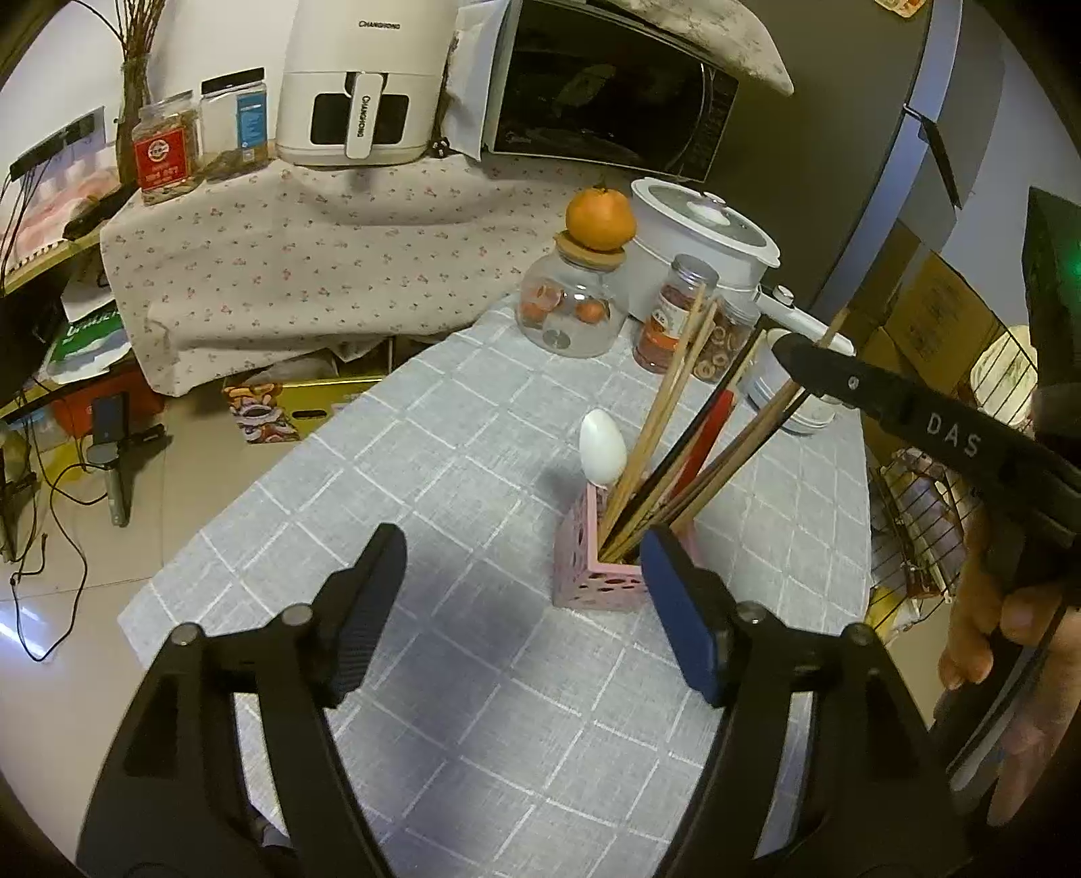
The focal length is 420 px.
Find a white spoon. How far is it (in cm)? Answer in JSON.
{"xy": [602, 438], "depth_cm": 24.4}
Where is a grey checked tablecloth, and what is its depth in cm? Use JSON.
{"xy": [440, 485], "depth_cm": 34.8}
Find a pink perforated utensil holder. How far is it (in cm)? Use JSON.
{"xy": [598, 575], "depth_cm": 24.6}
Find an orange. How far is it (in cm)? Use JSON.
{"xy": [600, 219], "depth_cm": 39.0}
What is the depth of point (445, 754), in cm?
21.3
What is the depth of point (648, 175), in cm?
60.8
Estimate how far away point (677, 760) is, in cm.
22.5
